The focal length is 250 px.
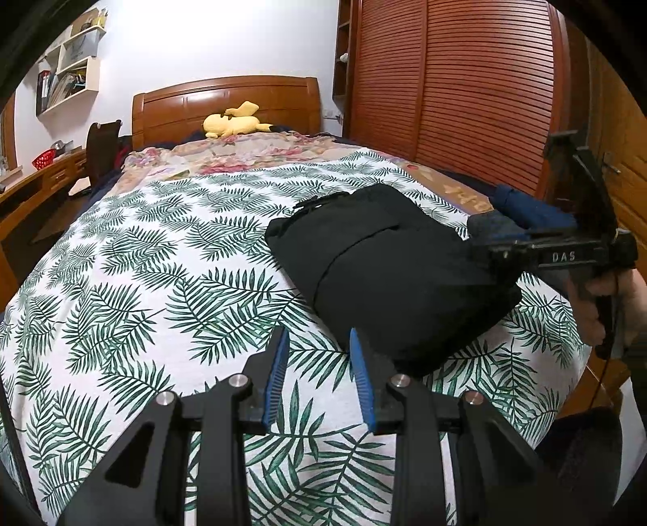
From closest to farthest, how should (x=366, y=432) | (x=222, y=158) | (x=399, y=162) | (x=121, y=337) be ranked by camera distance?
(x=366, y=432) → (x=121, y=337) → (x=399, y=162) → (x=222, y=158)

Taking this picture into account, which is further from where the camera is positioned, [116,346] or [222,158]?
[222,158]

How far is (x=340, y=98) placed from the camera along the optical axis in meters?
1.715

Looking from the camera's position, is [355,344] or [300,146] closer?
[355,344]

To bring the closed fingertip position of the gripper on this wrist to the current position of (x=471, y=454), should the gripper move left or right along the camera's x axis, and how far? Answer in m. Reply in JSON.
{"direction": "right", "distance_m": 0.045}

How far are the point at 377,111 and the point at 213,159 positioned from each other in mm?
991

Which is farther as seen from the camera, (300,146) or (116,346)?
(300,146)

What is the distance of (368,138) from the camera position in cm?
142.7

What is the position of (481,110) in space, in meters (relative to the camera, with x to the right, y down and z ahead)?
(0.620, -0.615, 0.665)

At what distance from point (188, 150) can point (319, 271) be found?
140.7 cm

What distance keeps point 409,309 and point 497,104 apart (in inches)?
37.17

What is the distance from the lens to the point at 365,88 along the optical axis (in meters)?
1.294

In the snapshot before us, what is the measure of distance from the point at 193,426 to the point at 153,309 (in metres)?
0.276

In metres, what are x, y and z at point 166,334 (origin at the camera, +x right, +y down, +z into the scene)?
(-0.185, 0.077, 0.248)

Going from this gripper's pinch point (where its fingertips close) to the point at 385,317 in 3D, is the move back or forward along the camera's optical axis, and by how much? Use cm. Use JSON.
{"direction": "forward", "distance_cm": 8.4}

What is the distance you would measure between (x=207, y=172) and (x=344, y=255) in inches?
33.99

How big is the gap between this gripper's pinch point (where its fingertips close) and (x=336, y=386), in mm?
106

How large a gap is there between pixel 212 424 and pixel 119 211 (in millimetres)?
781

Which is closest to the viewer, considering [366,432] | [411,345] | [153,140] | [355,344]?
[355,344]

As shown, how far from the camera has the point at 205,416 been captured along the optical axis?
0.200 ft

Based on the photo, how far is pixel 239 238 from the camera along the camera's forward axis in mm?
441

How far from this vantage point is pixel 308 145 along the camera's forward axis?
4.364 feet

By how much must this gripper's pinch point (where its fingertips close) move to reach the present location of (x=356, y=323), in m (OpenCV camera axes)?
(0.033, 0.015, 0.097)

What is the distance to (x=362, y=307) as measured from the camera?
0.747 feet

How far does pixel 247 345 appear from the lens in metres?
0.249

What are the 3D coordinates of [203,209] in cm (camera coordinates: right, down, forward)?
(-28.8, -14.6, 54.6)

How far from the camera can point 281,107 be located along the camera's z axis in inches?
62.08
